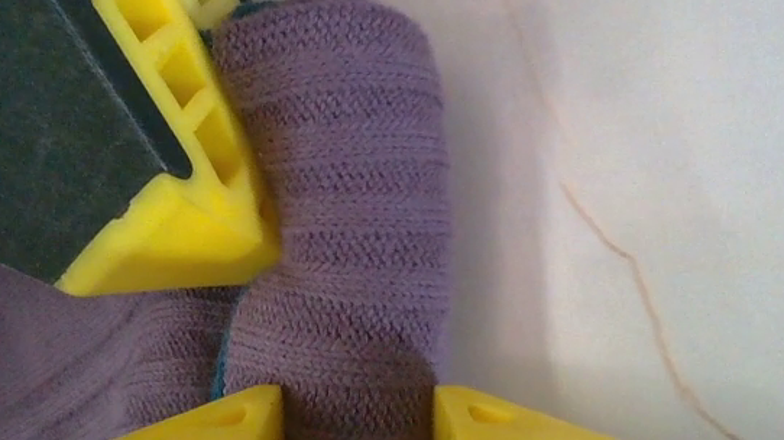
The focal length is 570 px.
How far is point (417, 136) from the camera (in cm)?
9.2
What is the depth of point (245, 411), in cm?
8.1
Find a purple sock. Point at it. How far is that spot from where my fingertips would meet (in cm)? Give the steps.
Where the fingertips would meet: at (358, 416), depth ≈ 9.4 cm
Purple sock: at (330, 75), depth ≈ 8.8 cm
Ahead = object depth - fingertip depth = 8.8 - 9.4 = -0.6 cm
Right of the fingertips ≈ -0.4 cm
Down from the fingertips ≈ -5.5 cm
Straight-line distance = √(ahead² + right² + down²) = √((-0.6)² + (-0.4)² + (-5.5)²) = 5.5 cm
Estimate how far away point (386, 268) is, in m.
0.088
